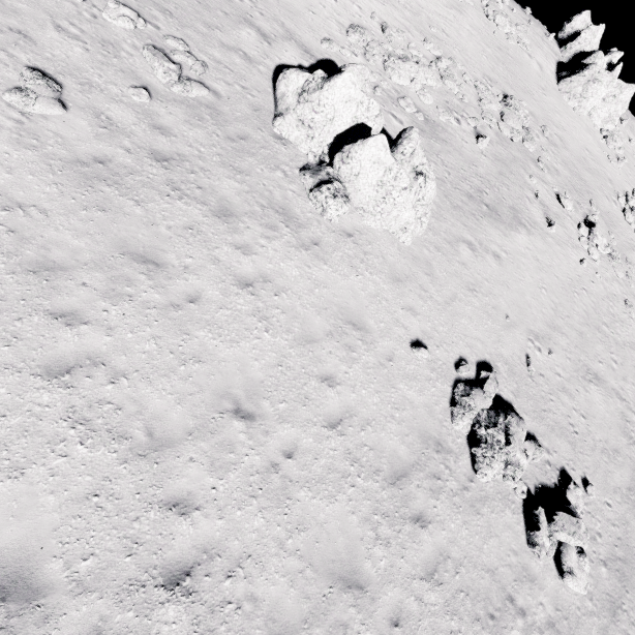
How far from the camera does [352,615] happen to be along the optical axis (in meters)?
6.71

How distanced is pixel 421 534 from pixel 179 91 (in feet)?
46.2

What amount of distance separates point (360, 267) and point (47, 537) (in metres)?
9.37

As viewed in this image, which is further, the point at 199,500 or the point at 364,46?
the point at 364,46

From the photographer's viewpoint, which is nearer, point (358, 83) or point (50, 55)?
point (50, 55)

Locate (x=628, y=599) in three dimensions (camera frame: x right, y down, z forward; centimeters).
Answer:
(1034, 938, 1102)

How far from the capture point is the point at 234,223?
359 inches

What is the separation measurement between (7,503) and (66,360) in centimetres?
231

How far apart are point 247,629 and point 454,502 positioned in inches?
235

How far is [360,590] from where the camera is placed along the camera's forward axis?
22.9 feet

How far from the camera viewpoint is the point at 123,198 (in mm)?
7950

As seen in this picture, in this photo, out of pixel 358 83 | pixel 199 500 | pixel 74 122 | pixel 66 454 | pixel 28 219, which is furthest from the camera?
pixel 358 83

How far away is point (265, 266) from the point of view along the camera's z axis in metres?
9.01

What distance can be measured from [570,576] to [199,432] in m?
11.5

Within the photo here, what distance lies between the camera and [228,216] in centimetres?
912

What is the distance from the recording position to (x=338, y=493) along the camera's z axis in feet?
24.9

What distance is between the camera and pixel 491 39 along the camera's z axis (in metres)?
23.5

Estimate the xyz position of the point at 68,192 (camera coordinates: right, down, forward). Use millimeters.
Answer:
(-5563, -2786, 7388)

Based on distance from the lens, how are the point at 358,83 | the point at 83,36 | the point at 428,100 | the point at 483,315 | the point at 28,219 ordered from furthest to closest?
the point at 428,100
the point at 483,315
the point at 358,83
the point at 83,36
the point at 28,219

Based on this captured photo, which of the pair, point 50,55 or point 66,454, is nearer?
point 66,454

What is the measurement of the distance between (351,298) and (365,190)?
3816 millimetres

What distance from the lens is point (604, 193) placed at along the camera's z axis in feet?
78.5

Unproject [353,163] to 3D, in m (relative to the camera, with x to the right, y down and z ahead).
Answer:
(1.13, -4.87, 10.50)
